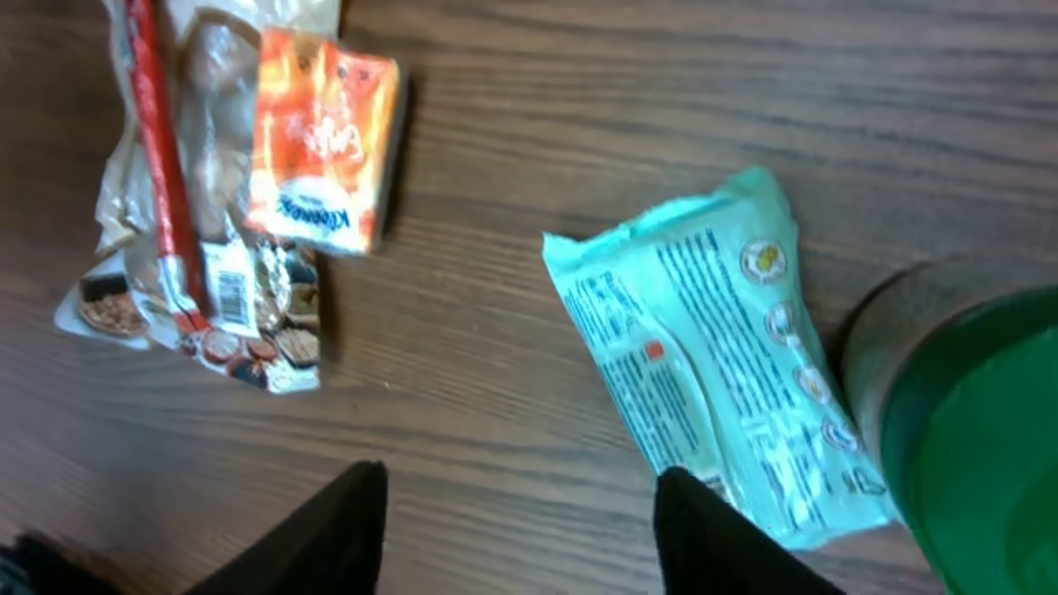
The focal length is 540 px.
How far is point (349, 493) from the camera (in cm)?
7.9
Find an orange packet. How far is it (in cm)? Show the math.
Pixel: (328, 88)
Edges: (312, 243), (334, 43)
Size in pixels = √((334 - 312)² + (243 - 43)²) = 201 px
Physical size ≈ 7.6 cm
Depth = focal length · physical size / size in pixels = 540 · 7.6 / 201 = 20.4 cm
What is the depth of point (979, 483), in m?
0.097
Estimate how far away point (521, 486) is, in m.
0.225
